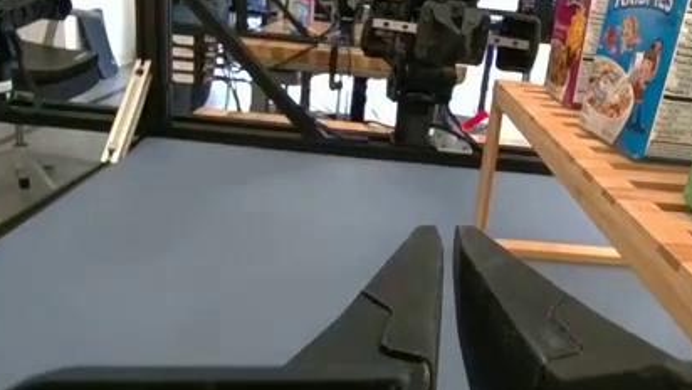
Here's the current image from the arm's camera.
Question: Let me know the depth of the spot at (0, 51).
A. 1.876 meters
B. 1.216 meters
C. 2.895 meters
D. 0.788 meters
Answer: D.

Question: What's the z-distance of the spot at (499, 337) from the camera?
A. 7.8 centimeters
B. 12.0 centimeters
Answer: A.

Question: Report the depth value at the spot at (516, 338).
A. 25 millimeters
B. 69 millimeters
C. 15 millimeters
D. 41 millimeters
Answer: B.

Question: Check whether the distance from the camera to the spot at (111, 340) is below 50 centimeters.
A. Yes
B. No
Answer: A.

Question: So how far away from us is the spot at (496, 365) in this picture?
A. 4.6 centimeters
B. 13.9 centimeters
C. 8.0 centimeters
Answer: C.

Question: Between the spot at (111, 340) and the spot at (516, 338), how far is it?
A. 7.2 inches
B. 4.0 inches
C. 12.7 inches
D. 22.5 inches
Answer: C.

